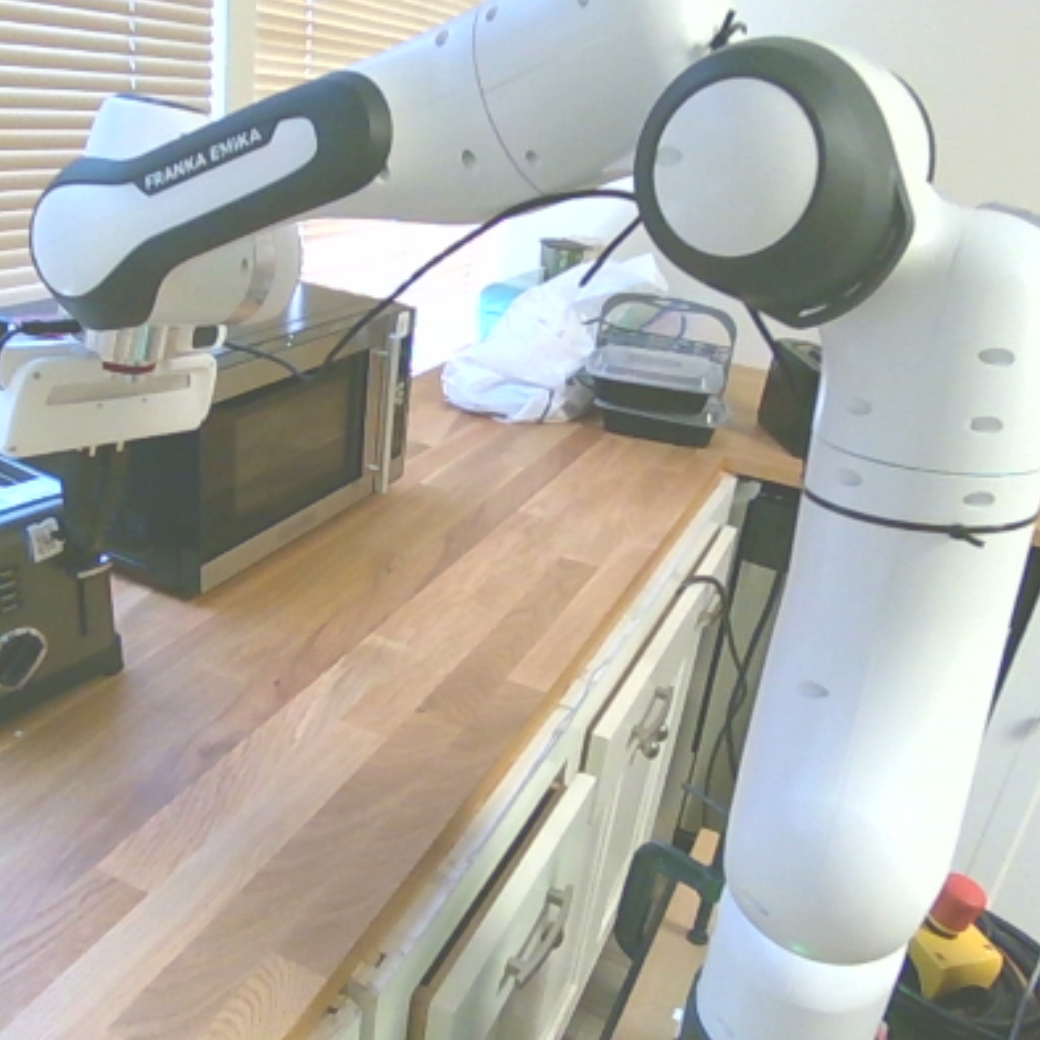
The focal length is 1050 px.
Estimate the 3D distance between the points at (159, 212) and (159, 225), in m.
0.007
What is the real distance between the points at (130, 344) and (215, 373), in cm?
11.5
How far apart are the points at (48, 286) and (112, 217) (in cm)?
6.6
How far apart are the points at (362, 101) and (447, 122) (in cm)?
4.4
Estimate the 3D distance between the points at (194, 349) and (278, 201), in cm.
28.8
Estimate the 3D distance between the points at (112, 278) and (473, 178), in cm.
22.1
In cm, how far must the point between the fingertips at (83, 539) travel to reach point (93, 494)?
5.0
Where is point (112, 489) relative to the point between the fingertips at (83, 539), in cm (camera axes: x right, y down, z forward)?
2.9, -4.0, -1.6
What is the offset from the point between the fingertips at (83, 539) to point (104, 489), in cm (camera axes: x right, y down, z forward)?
2.5, -4.0, -2.3
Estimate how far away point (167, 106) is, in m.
0.698
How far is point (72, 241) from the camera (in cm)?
60.7
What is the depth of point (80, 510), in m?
0.842
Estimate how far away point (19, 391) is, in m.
0.723
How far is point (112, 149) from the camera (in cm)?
70.2
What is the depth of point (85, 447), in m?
0.806
